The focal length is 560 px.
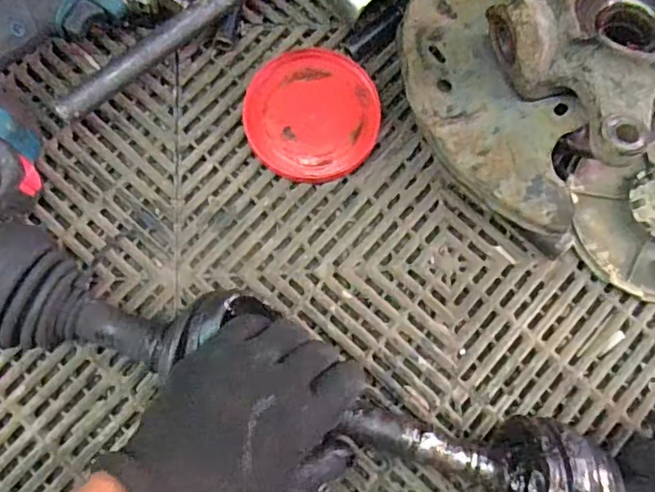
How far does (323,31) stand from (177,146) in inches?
5.81

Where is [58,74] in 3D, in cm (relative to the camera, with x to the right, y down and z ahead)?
(-20.6, -13.1, 43.0)

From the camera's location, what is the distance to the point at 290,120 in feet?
1.402

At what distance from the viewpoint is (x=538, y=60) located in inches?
12.27

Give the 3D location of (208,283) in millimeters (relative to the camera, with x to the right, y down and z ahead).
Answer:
(-88, 28, 414)

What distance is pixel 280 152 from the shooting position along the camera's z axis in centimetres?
42.3

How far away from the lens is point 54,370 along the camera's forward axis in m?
0.400

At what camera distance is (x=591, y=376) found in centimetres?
41.0

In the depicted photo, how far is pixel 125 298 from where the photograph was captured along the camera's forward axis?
1.350 ft

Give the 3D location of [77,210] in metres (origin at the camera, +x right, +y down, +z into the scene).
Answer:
(-0.185, -0.027, 0.417)

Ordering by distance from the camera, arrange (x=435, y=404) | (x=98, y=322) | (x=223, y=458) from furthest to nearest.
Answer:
(x=435, y=404) > (x=98, y=322) > (x=223, y=458)

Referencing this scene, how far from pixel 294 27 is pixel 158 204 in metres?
0.176

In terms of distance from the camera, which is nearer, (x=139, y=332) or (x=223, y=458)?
(x=223, y=458)

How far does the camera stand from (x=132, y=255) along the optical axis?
41.3cm

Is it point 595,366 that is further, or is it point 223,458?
point 595,366

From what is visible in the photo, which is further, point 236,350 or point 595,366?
point 595,366

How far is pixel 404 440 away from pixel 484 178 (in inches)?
6.56

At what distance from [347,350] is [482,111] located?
18.8 cm

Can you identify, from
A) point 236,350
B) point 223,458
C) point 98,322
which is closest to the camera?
point 223,458

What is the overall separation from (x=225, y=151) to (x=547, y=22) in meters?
0.239

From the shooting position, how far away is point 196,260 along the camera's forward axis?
41.6 cm

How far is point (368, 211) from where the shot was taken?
0.427m

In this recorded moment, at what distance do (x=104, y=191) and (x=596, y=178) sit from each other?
1.215 ft
